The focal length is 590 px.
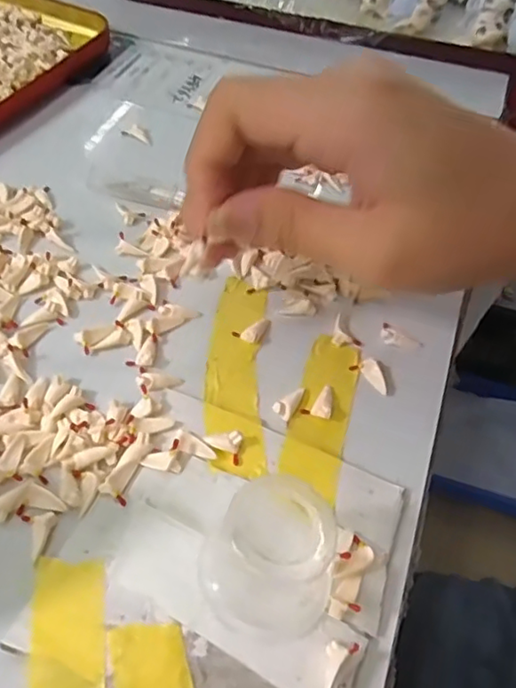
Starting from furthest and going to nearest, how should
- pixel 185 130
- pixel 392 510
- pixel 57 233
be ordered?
pixel 185 130, pixel 57 233, pixel 392 510

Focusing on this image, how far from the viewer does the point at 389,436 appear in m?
0.216

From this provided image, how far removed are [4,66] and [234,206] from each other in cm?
22.4

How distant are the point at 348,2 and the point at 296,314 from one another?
30.6 cm

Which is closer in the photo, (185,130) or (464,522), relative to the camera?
(185,130)

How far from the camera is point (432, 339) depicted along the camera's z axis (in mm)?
245

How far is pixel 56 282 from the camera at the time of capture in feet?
0.798

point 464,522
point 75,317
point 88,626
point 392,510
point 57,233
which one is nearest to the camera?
point 88,626

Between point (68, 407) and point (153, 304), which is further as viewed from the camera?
point (153, 304)

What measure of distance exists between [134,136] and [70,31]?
127 millimetres

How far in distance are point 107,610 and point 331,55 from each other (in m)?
0.372

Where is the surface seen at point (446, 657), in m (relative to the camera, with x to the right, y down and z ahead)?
(0.096, 0.162, 0.322)

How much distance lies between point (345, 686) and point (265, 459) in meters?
0.068

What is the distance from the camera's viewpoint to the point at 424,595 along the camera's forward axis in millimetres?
398

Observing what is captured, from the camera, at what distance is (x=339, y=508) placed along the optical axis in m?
0.194

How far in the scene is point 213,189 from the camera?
186mm

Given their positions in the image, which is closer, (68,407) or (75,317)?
(68,407)

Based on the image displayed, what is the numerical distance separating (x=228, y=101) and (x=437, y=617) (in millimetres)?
328

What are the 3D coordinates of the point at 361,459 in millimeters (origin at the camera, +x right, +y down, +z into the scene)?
(35, 39, 208)

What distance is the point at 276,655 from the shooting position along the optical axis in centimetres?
16.3

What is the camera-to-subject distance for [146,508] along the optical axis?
0.185 m

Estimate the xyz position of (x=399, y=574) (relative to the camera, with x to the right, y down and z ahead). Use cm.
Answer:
(4.2, 7.0, 18.6)

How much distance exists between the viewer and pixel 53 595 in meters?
0.167
